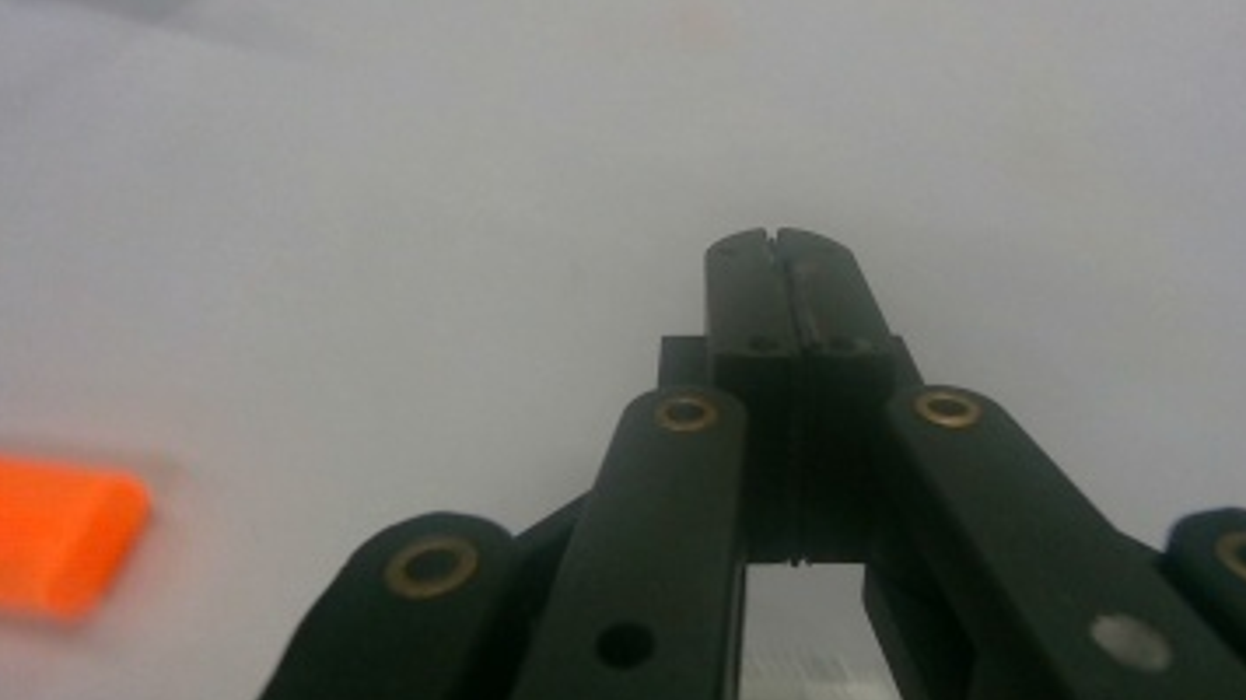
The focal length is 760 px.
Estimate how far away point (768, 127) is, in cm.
20.8
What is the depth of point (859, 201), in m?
0.19
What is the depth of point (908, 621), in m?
0.07
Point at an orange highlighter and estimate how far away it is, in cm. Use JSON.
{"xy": [61, 512], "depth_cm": 13.1}
